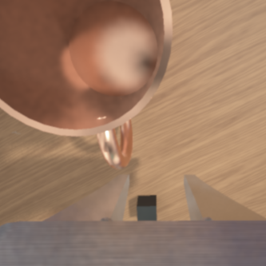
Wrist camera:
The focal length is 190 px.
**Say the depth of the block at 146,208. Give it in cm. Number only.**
19.4

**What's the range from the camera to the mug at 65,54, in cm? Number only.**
15.8

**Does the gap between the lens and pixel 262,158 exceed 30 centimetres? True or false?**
False.

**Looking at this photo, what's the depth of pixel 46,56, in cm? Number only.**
13.0

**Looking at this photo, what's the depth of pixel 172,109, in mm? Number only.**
175

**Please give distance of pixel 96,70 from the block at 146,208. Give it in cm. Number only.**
14.1

